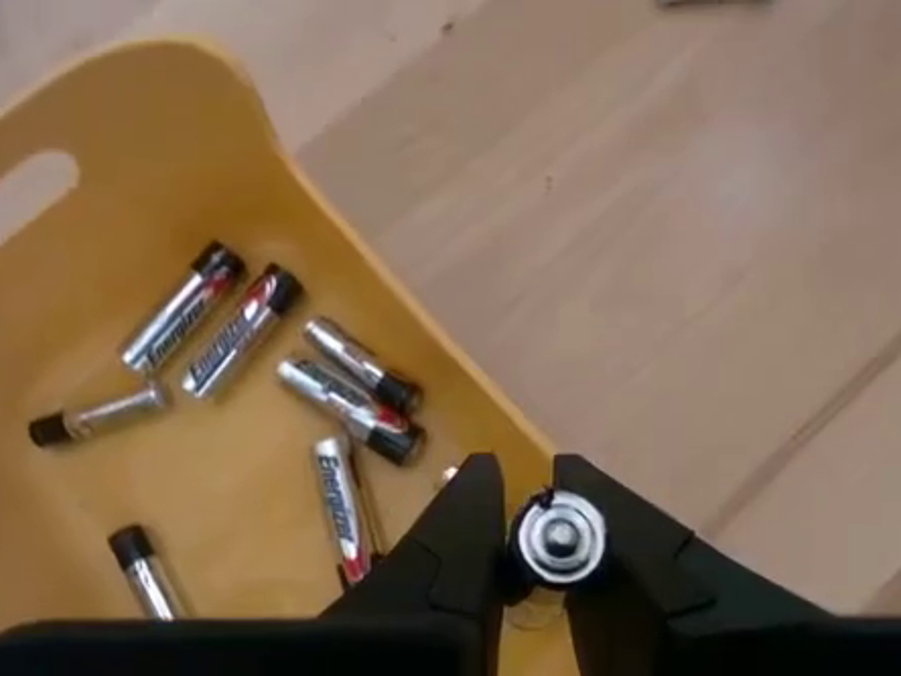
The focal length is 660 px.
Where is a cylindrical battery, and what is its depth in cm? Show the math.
Pixel: (218, 273)
Endpoints: (128, 366), (232, 254)
Size in pixels = √((232 - 128)² + (366 - 254)²) = 153 px
Physical size ≈ 5.0 cm
Depth = focal length · physical size / size in pixels = 660 · 5.0 / 153 = 21.6 cm
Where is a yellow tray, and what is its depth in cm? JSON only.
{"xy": [141, 120], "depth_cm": 18.5}
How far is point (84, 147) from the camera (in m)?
0.182
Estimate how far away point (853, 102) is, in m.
0.240
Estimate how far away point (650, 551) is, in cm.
7.1
